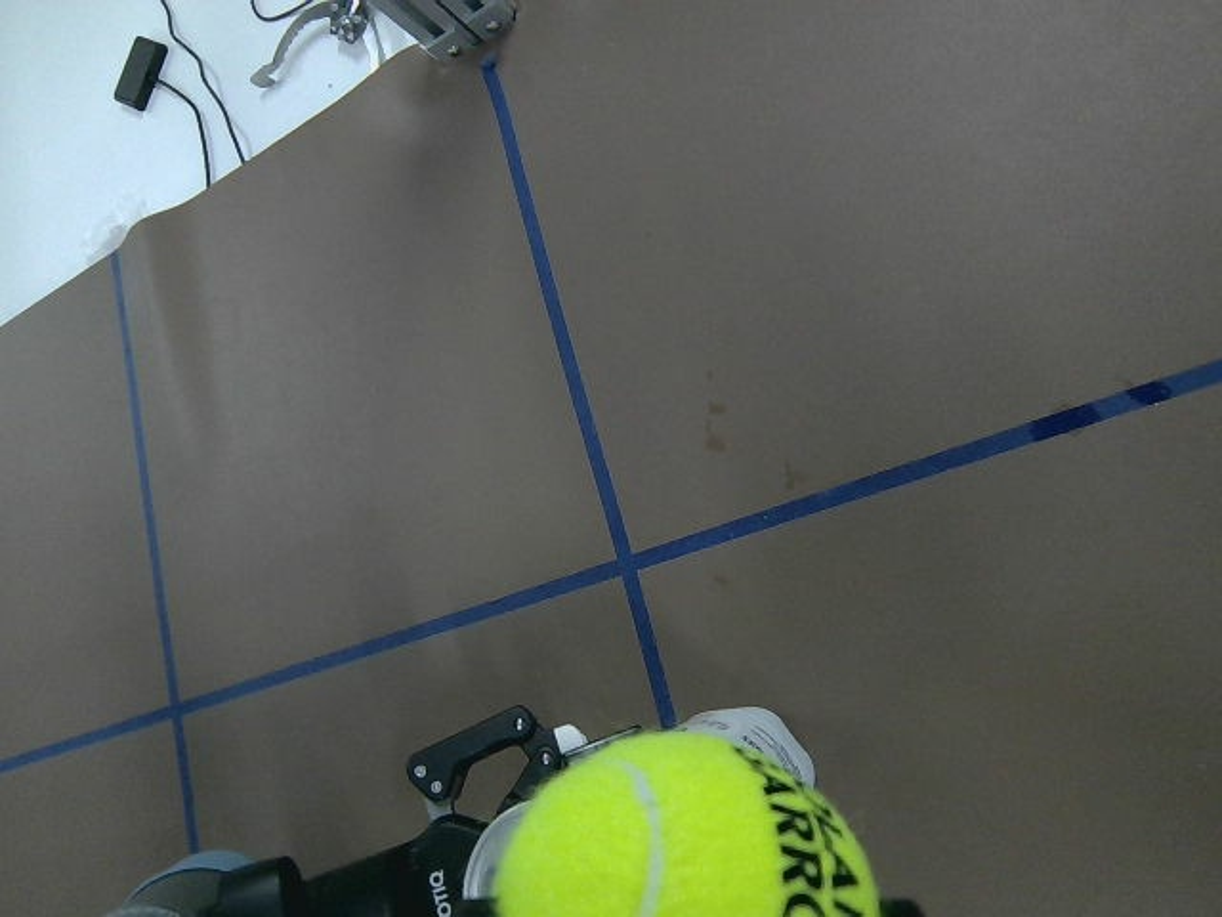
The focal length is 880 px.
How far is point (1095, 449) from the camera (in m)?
0.406
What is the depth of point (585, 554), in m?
0.502
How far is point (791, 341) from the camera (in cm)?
46.9
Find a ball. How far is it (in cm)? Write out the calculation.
Position in the image: (676, 822)
Edge pixels: (520, 824), (846, 824)
Size in pixels = 846 − 520 = 326 px
Physical size ≈ 4.9 cm
Distance from the camera = focal length × physical size / size in pixels = 880 × 4.9 / 326 = 13.2 cm
